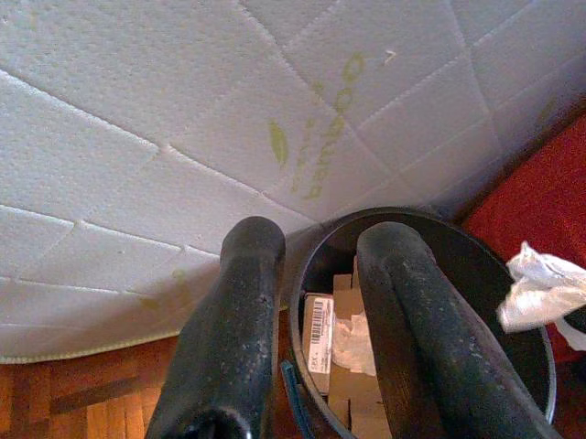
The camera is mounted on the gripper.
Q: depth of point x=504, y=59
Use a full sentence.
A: The depth of point x=504, y=59 is 276 mm.
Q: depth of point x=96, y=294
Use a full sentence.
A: The depth of point x=96, y=294 is 413 mm.
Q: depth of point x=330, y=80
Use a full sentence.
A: The depth of point x=330, y=80 is 244 mm.
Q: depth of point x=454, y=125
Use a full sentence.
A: The depth of point x=454, y=125 is 333 mm.
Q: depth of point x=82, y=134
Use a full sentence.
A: The depth of point x=82, y=134 is 223 mm.
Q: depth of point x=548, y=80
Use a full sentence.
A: The depth of point x=548, y=80 is 314 mm.
